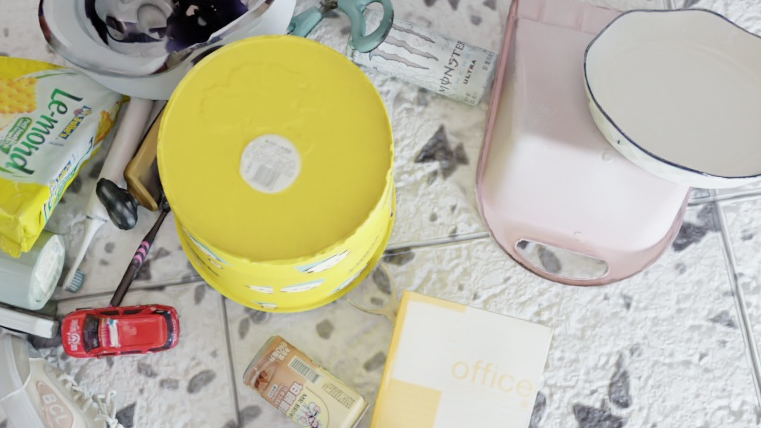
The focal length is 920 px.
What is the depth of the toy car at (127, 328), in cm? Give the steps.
Opposite edges: (59, 335), (179, 324)
Actual span across the line of sight ≈ 12.1 cm
Span in the image = √((179 - 59)² + (335 - 324)²) = 121 px
Distance = focal length × actual span / span in the image = 920 × 12.1 / 121 = 92.0 cm
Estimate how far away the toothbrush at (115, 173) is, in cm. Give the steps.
Opposite edges: (145, 99), (67, 291)
Actual span across the line of sight ≈ 21.8 cm
Span in the image = √((145 - 67)² + (291 - 99)²) = 207 px
Distance = focal length × actual span / span in the image = 920 × 21.8 / 207 = 96.9 cm
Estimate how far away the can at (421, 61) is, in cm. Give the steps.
Opposite edges: (347, 46), (484, 95)
Actual span across the line of sight ≈ 14.8 cm
Span in the image = √((484 - 347)² + (95 - 46)²) = 145 px
Distance = focal length × actual span / span in the image = 920 × 14.8 / 145 = 93.9 cm
